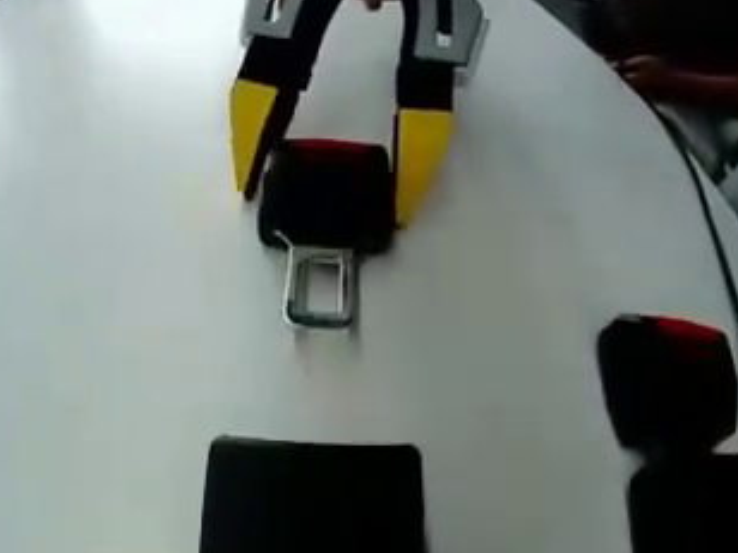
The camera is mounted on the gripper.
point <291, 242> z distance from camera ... 18.1 cm.
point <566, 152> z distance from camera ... 26.8 cm.
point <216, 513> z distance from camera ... 9.3 cm.
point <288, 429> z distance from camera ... 14.2 cm.
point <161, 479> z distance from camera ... 12.5 cm.
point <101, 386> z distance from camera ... 14.1 cm.
